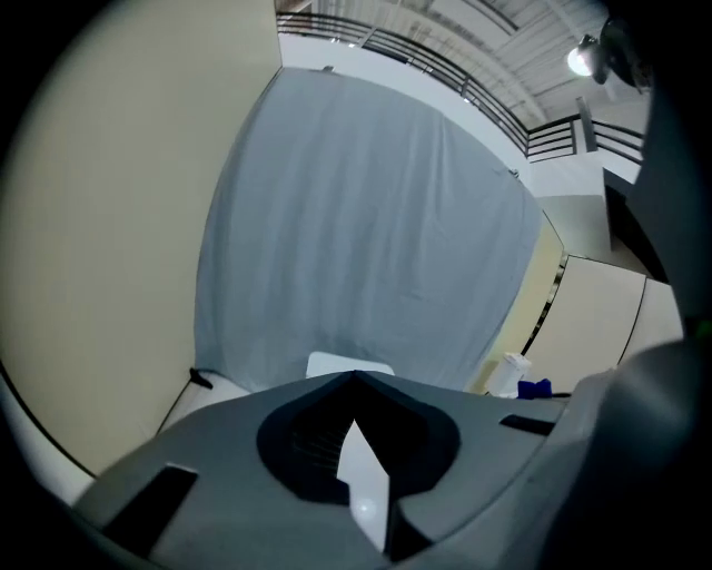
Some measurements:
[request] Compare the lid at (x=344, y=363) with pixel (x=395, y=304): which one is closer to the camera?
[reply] The lid at (x=344, y=363).
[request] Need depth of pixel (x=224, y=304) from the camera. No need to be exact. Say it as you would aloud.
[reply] Twenty-eight inches.
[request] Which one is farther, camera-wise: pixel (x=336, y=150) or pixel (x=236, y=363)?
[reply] Pixel (x=236, y=363).
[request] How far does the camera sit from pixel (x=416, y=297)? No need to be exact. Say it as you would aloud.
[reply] Thirty-one inches.
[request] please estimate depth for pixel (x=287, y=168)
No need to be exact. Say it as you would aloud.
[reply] Twenty-four inches.
